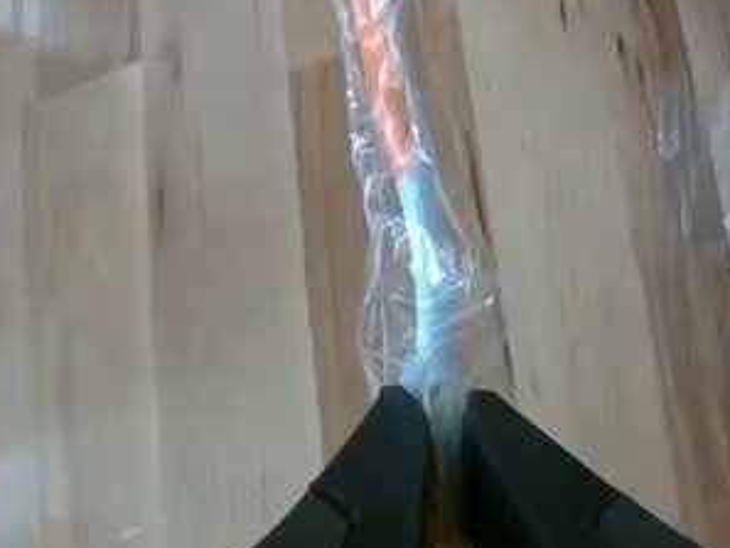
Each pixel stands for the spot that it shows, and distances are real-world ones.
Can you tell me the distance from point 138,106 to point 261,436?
9.8 cm

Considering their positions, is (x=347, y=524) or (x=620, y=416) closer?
(x=347, y=524)

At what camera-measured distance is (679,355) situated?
0.483 feet

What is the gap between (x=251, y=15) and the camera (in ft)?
0.682

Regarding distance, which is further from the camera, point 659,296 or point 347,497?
point 659,296

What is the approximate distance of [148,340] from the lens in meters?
0.201

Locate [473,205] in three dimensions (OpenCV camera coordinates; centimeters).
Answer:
(2.3, -1.5, 17.1)

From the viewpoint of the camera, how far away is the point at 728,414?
14.2 cm

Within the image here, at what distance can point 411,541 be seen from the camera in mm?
66

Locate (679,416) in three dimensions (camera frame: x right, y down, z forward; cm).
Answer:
(5.8, 2.6, 14.5)

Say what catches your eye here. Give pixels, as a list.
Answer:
- orange-red toothbrush (389, 129)

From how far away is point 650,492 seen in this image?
0.474 feet

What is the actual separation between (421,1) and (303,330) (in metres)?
0.081

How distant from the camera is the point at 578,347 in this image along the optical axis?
0.510 feet

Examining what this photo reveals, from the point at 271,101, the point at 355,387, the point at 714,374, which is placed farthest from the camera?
the point at 271,101

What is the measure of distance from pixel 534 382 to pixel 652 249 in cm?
3.4

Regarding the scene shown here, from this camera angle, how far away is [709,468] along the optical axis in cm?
14.1

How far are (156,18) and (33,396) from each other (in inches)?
4.28
